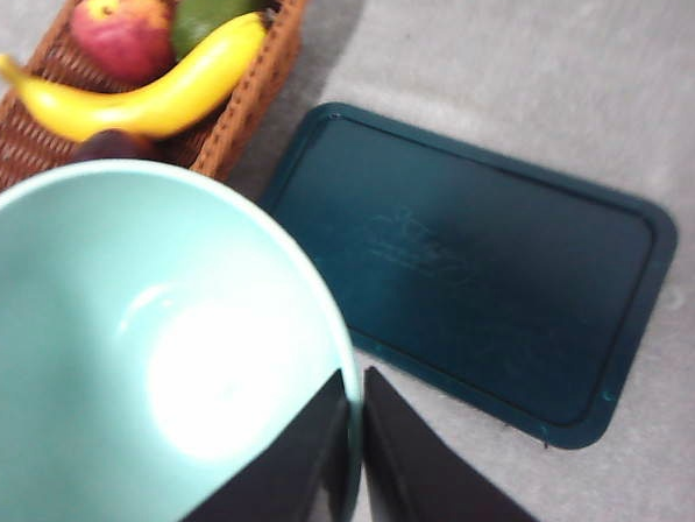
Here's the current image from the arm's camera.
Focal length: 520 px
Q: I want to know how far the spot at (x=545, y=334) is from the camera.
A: 320 mm
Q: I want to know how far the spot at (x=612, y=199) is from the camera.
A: 330 mm
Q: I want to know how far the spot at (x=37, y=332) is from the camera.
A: 149 mm
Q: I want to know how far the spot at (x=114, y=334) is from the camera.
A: 161 mm
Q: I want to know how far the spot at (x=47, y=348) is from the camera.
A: 152 mm
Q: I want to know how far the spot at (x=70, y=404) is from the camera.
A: 156 mm
